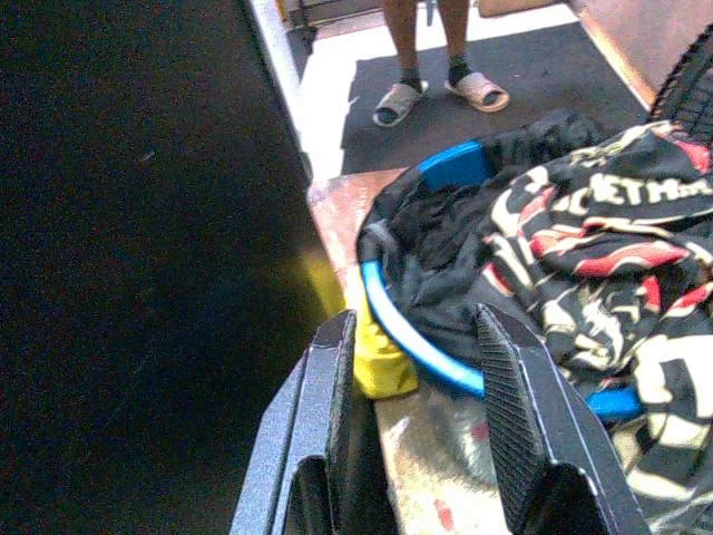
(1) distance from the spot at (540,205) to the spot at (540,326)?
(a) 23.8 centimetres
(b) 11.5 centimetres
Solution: (b)
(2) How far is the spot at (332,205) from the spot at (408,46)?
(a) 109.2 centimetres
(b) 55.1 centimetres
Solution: (b)
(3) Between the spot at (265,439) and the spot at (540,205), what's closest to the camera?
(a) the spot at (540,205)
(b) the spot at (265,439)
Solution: (b)
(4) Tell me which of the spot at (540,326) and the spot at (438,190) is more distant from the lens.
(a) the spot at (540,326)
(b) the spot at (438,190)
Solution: (b)
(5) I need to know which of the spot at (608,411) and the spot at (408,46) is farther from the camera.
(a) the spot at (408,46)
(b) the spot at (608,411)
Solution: (a)
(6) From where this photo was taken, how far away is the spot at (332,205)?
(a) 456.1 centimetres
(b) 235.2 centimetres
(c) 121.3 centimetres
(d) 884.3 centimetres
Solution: (c)
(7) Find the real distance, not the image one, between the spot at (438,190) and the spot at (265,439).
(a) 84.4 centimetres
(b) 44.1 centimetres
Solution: (b)
